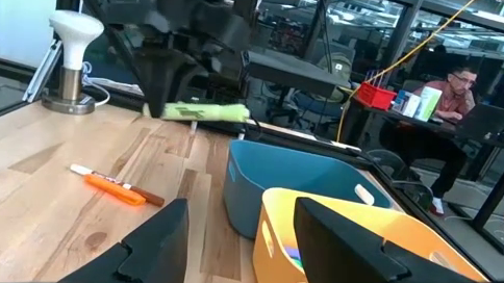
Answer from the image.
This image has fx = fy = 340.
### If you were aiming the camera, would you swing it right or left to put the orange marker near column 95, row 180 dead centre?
Left

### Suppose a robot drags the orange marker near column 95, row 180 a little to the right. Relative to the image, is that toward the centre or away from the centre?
Toward the centre

